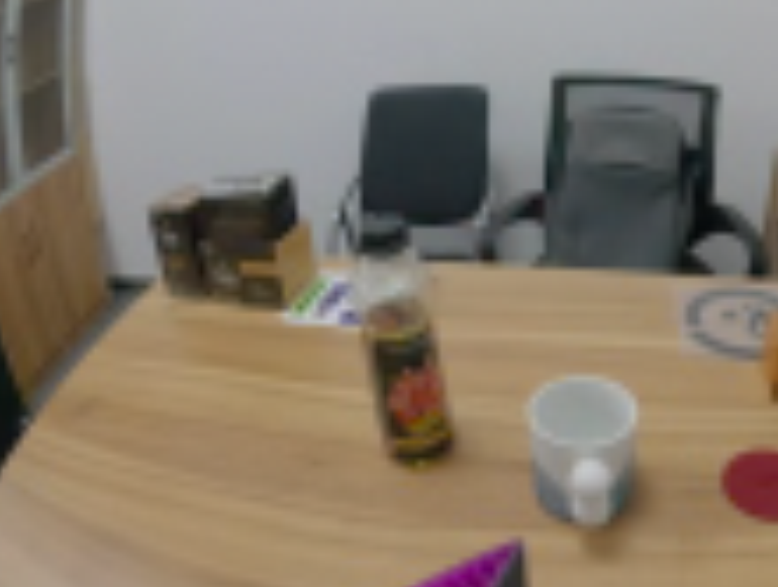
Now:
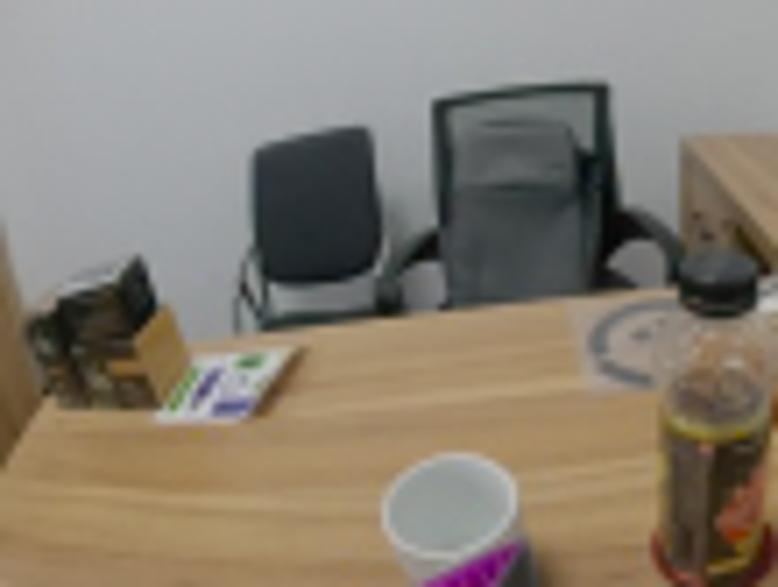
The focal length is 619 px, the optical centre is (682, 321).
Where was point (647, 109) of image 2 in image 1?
[749, 116]
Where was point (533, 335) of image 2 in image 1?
[637, 300]
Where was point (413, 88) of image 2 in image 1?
[531, 61]
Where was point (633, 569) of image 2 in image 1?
[704, 489]
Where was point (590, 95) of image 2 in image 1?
[699, 95]
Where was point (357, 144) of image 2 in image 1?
[474, 103]
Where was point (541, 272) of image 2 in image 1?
[632, 248]
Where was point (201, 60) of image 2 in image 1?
out of view
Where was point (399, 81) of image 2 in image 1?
[519, 50]
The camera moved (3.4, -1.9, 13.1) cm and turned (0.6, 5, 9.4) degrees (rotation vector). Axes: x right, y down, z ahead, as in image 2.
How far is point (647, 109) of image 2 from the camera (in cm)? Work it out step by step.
Same point in image 1: (749, 116)
Lens distortion: too large to triangulate
Depth ≈ 171.3 cm
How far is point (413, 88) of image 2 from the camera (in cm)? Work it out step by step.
Same point in image 1: (531, 61)
Lens distortion: too large to triangulate
Depth ≈ 152.2 cm
